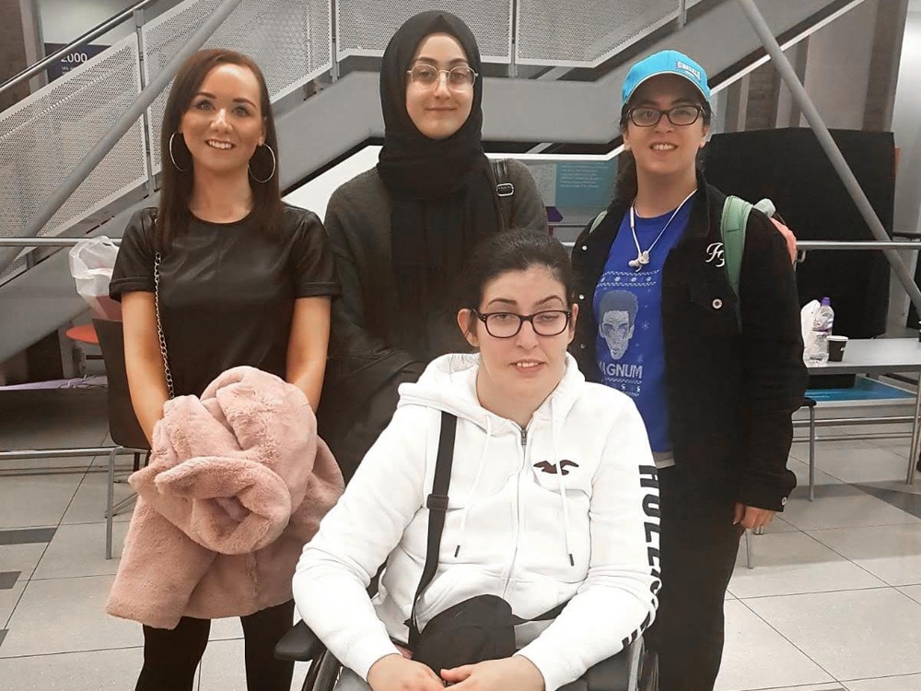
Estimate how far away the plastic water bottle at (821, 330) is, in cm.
335.4
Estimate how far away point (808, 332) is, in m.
3.373
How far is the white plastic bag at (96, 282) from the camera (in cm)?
226.4
